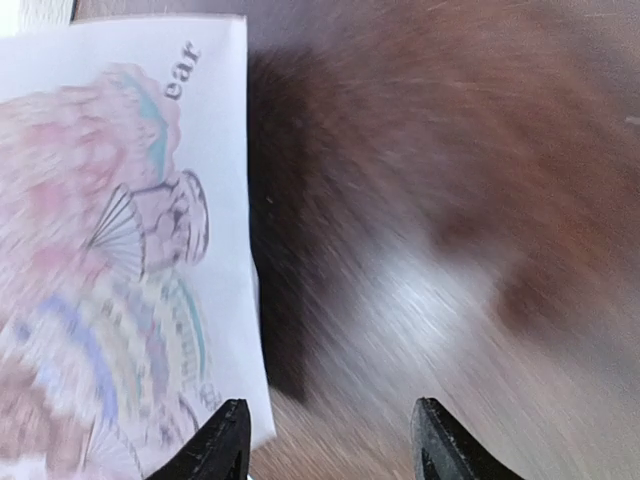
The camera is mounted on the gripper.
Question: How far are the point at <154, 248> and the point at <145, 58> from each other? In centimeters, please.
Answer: It comes to 6.4 centimeters.

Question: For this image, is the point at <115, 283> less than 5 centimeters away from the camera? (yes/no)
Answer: No

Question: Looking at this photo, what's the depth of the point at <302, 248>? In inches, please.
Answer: 6.2 inches or so.

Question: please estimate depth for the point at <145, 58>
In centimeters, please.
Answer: It's roughly 8.9 centimeters from the lens.

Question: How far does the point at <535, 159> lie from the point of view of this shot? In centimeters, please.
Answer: Somewhere near 8.8 centimeters.

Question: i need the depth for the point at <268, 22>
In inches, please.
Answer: Roughly 5.2 inches from the viewpoint.

